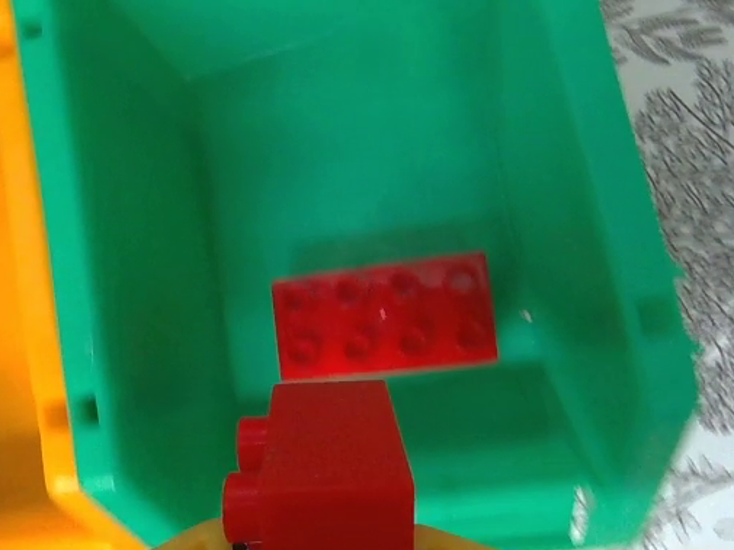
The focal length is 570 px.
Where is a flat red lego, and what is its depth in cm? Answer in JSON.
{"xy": [382, 316], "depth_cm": 16.5}
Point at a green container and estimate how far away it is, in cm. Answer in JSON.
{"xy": [121, 280], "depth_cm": 13.4}
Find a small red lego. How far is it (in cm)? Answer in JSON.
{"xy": [332, 549], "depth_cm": 7.1}
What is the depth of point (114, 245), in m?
0.133
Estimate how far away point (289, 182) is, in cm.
19.4
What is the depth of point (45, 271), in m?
0.128
